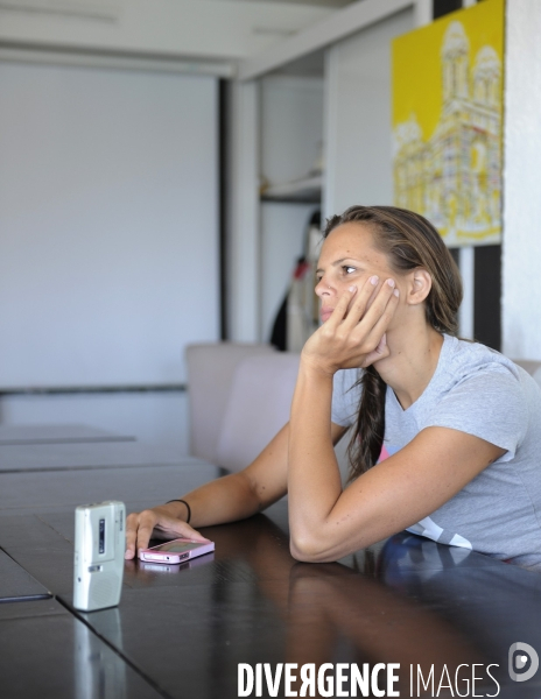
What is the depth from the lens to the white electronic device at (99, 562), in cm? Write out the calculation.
Edges: (100, 503), (97, 610)
Physical size across the view ≈ 12.0 cm
Size in the image = √((100 - 97)² + (610 - 503)²) = 107 px
Focal length ≈ 910 px
Depth = focal length × physical size / size in the image = 910 × 12.0 / 107 = 102.1 cm
